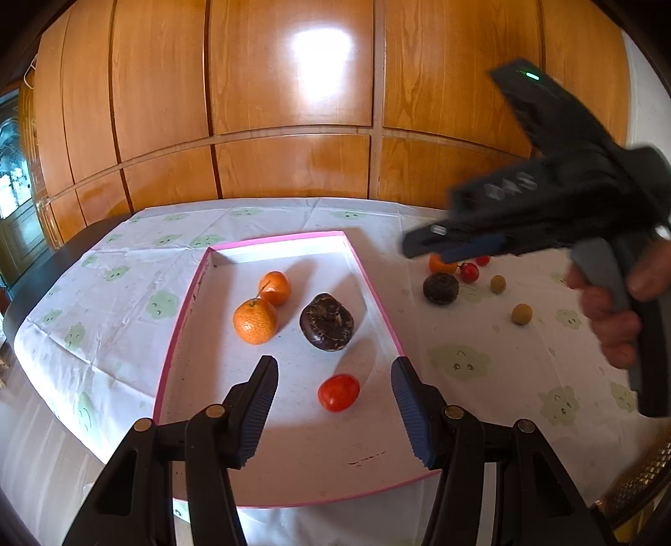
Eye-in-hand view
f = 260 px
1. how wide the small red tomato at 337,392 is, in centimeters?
roughly 3.0 cm
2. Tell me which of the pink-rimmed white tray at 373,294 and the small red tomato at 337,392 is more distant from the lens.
the pink-rimmed white tray
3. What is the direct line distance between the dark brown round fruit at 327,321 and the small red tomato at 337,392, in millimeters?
roughly 64 mm
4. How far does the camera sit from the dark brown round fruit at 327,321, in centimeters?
roughly 20.9 cm
